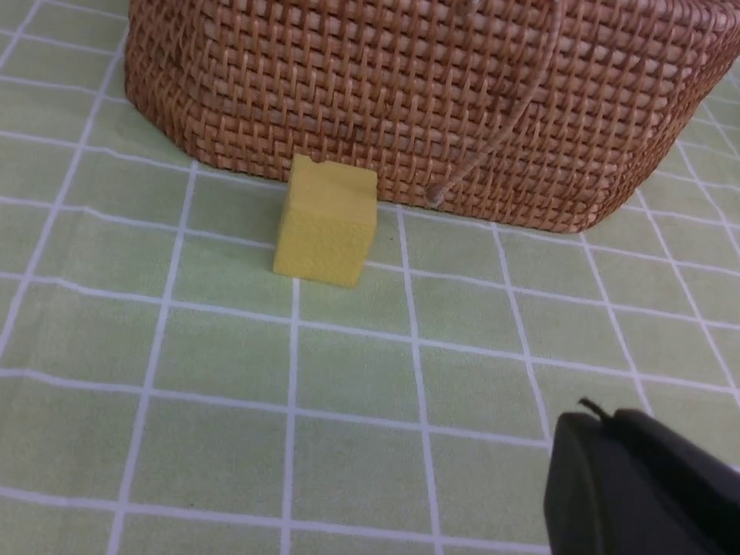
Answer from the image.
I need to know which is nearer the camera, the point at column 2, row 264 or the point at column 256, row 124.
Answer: The point at column 2, row 264.
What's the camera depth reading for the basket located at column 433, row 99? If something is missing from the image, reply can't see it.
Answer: ~28.2 centimeters.
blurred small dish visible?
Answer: No.
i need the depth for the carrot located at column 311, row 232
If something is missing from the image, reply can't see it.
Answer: can't see it
